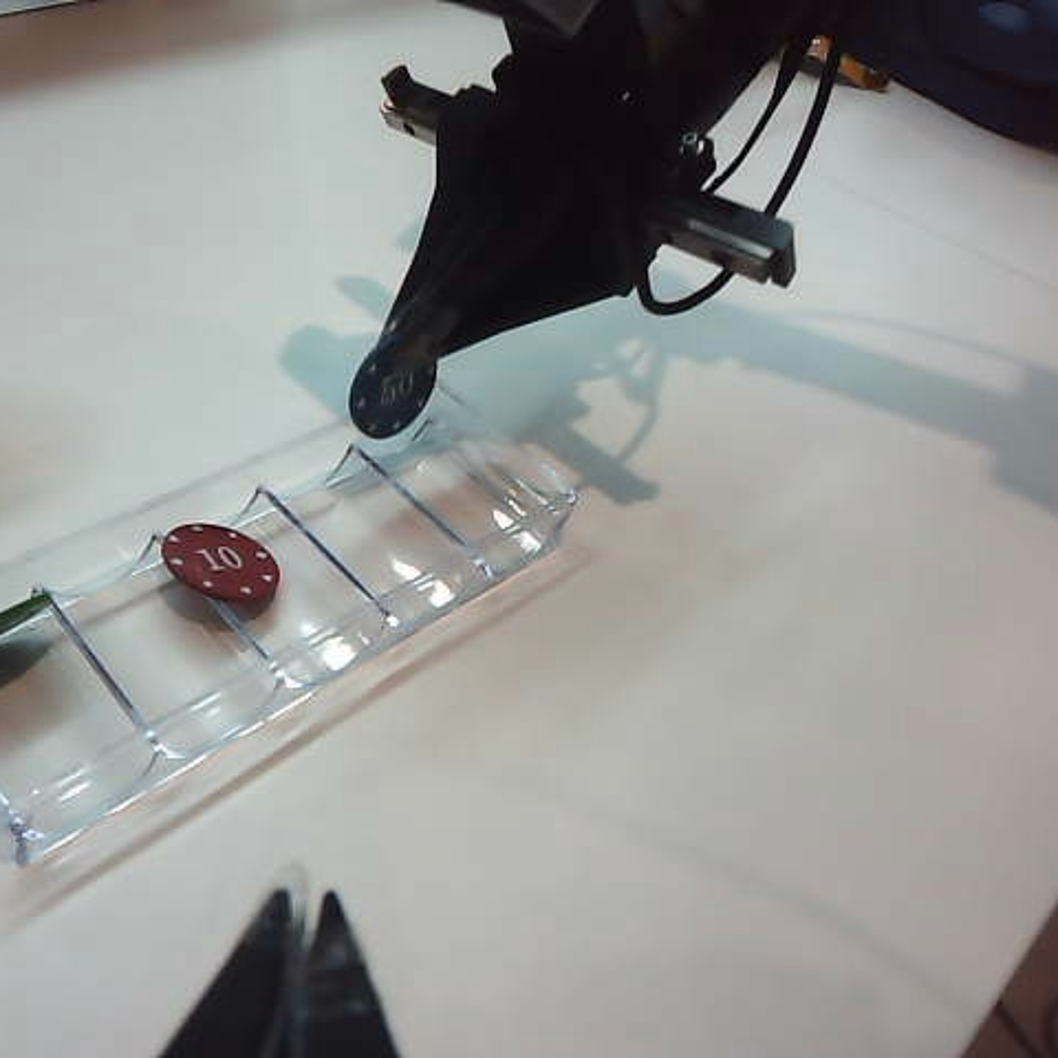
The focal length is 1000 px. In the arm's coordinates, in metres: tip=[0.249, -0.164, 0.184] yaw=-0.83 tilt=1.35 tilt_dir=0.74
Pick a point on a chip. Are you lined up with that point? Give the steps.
Chip: pixel (393, 393)
Where the gripper would land if it went straight down: below the picture
Offset right in the picture ≈ 0.007 m
Offset up in the picture ≈ 0.248 m
Picture right, in the arm's axes = (cos(yaw), sin(yaw)) = (cos(-0.83), sin(-0.83)) = (0.675, -0.738)
Picture up, in the arm's axes = (-sin(yaw), cos(yaw)) = (0.738, 0.675)
Move = offset right × picture right + offset up × picture up = 0.007 × (0.675, -0.738) + 0.248 × (0.738, 0.675) = (0.188, 0.162) m
Target = tip + move = (0.249, -0.164) + (0.188, 0.162) = (0.437, -0.002) m
Length of the move = √(0.188² + 0.162²) = 0.248 m
Lined up (within 0.02 m)? 0.248 ≥ 0.02, so no
